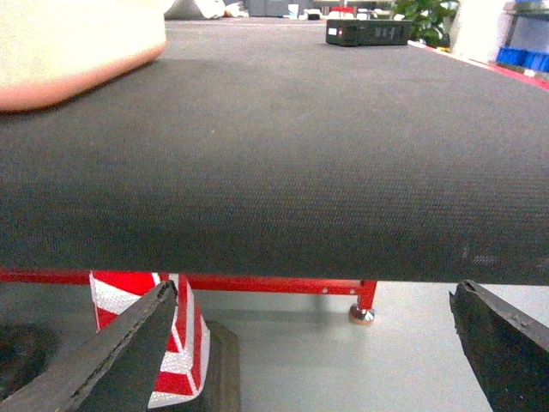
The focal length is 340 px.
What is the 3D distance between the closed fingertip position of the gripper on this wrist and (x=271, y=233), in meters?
0.079

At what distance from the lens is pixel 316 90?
0.323 meters

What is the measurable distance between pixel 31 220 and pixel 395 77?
37.3 centimetres

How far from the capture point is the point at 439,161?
0.635ft

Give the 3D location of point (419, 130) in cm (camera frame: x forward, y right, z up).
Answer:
(23.0, 9.4, 5.6)

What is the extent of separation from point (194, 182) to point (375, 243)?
0.101 metres

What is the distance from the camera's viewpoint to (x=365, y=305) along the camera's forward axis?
106.1 cm

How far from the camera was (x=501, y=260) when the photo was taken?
0.179m

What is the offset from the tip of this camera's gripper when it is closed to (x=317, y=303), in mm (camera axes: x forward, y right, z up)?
(1055, 117, -280)

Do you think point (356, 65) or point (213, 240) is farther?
point (356, 65)

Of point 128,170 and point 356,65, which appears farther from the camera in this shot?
point 356,65

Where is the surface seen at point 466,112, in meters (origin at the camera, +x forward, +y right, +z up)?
(0.271, 0.148, 0.081)

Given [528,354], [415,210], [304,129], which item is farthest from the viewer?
[304,129]

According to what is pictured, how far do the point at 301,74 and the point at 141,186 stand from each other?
0.885ft

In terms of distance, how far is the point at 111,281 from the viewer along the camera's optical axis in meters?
0.609

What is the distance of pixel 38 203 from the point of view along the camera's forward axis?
0.603ft

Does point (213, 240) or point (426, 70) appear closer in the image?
point (213, 240)

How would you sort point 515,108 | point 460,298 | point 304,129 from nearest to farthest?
point 460,298
point 304,129
point 515,108

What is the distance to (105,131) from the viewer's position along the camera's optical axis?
219 millimetres

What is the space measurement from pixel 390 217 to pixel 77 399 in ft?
0.495

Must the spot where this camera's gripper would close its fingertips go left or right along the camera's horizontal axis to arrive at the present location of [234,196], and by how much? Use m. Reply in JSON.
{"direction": "left", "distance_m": 0.033}

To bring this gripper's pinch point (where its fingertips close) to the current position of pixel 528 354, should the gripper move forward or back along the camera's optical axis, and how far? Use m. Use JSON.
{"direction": "back", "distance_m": 0.029}

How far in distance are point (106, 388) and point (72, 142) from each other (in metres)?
0.180

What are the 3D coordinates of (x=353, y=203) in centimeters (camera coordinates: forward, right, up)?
(17.7, 3.8, 0.5)

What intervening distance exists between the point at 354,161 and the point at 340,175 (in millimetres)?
14

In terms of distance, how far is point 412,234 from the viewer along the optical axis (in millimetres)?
177

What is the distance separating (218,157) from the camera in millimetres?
192
